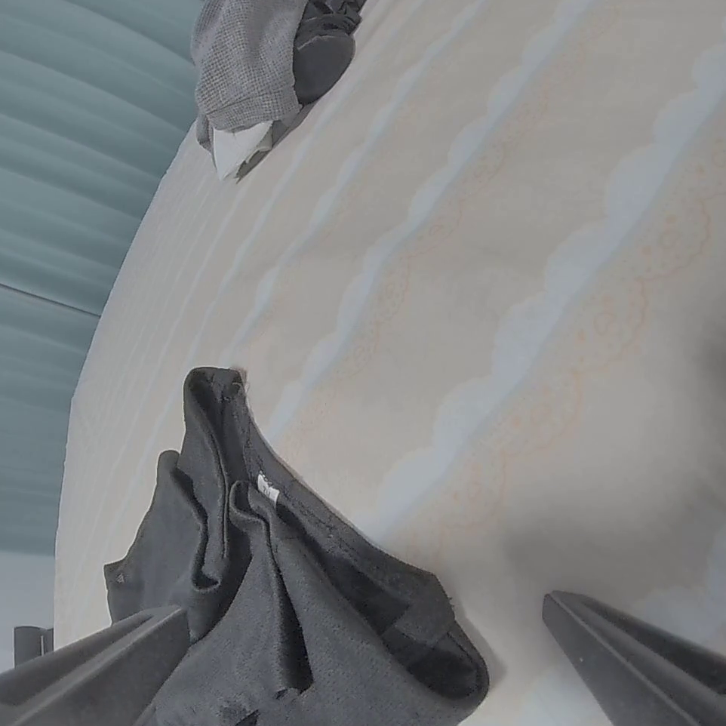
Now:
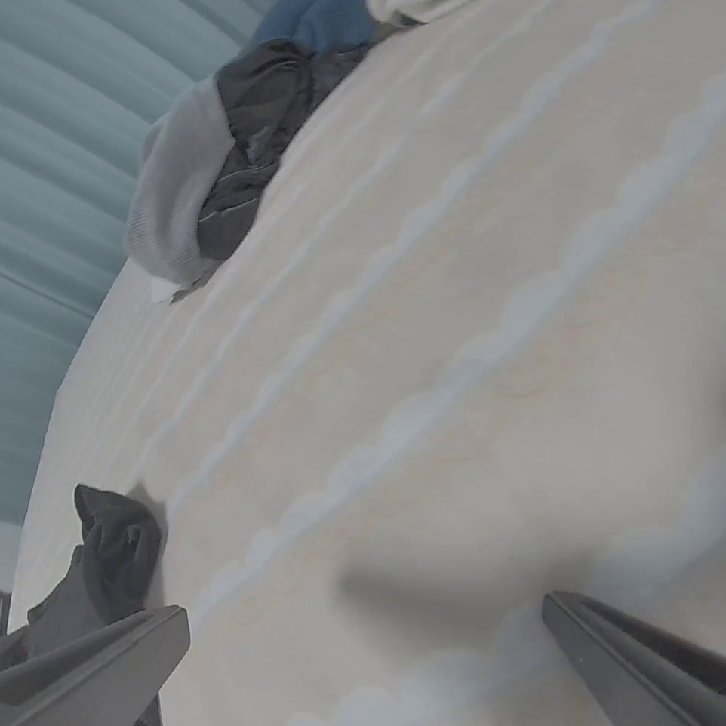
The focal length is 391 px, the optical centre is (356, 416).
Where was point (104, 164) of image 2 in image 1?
[98, 156]
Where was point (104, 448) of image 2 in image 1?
[169, 365]
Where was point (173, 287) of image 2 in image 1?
[261, 131]
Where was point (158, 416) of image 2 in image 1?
[276, 246]
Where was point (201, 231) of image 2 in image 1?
[297, 56]
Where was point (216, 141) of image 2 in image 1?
out of view
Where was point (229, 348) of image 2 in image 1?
[398, 105]
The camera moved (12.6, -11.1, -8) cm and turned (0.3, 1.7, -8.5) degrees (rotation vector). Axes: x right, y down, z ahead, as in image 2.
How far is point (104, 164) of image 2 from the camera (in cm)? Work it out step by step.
In image 1: (98, 156)
Lens distortion: too large to triangulate
Estimated depth ≈ 108.8 cm
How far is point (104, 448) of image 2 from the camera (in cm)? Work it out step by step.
In image 1: (169, 365)
Lens distortion: too large to triangulate
Estimated depth ≈ 42.1 cm
